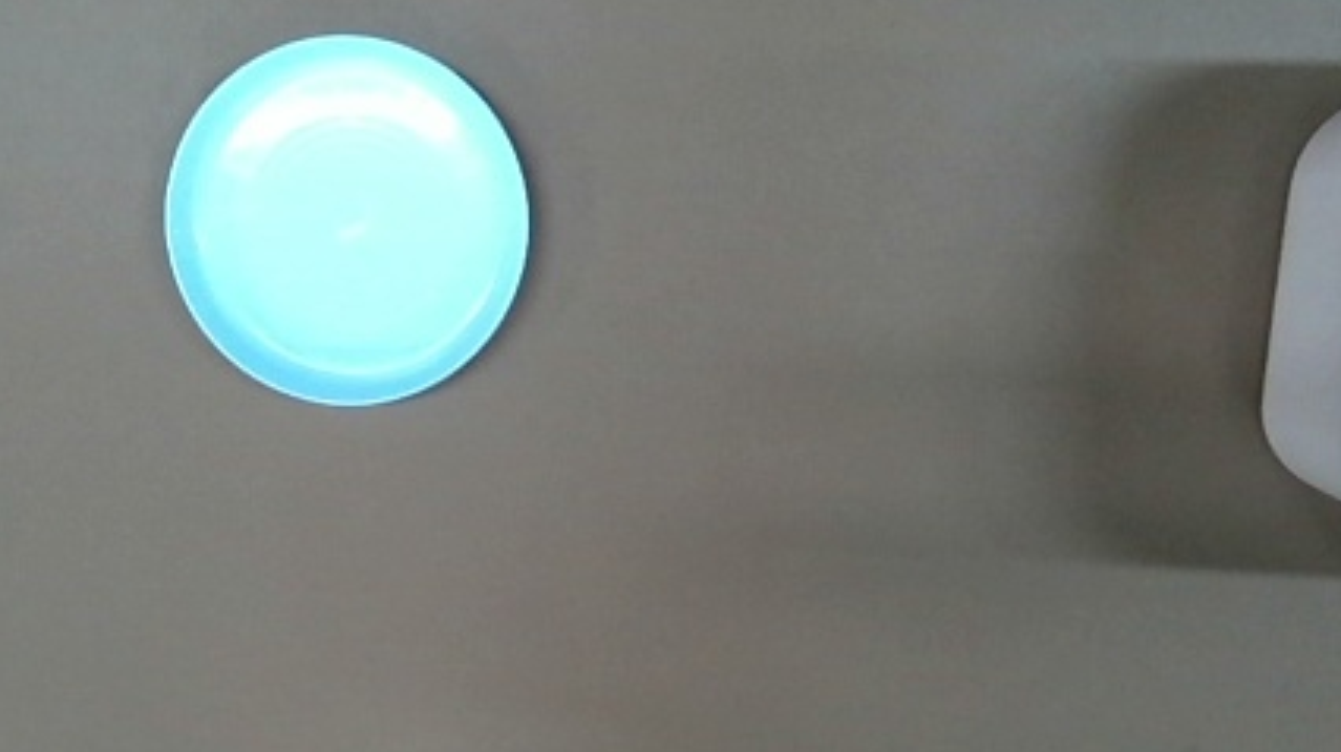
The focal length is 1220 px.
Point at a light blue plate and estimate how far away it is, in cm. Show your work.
Location: (344, 190)
Edge pixels: (346, 36), (346, 404)
Span in the image = 404 − 36 = 368 px
Physical span ≈ 18.4 cm
Distance from the camera = focal length × physical span ÷ span in the image = 1220 × 18.4 ÷ 368 = 61.0 cm
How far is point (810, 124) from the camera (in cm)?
61.0
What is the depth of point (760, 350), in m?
0.63
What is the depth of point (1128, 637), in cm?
64.2
